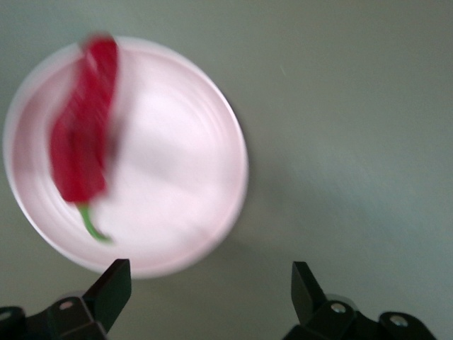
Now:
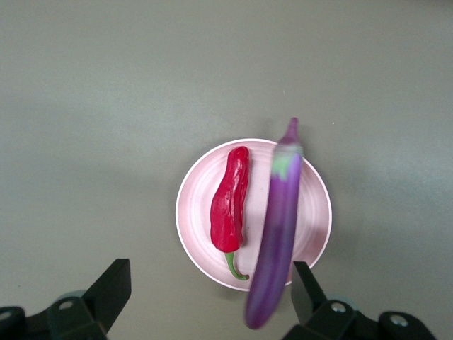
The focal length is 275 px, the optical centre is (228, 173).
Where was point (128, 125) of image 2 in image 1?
out of view
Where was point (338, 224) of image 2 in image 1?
[247, 205]
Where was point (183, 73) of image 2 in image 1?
out of view
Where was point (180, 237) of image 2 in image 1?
[7, 166]
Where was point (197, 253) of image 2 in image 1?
[34, 197]
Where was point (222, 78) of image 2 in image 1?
out of view
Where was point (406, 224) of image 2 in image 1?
[326, 227]
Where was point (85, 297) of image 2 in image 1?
on the gripper
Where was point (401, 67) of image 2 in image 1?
[390, 22]
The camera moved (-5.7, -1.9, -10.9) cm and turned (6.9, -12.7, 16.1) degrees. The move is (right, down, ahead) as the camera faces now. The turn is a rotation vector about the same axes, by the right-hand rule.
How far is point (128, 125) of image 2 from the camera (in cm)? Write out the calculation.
In image 1: out of view, so can't triangulate
Depth: about 38.7 cm
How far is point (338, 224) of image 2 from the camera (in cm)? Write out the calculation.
In image 1: (247, 205)
Lens distortion: small
Corrected for the turn = (247, 205) rotated by (-6.9, 12.7, -16.1) degrees = (324, 225)
Disparity in x = 324 - 338 = -14 px
Pixels from centre = 324 - 228 = 96 px
Depth = (focal length * move right - pixels from centre * move ahead) / disparity = (275 * (-5.7) - 96 * (-10.9)) / (-14) = (-1567.5 - (-1046.4)) / (-14) = -521.1 / (-14) = 37.2 cm
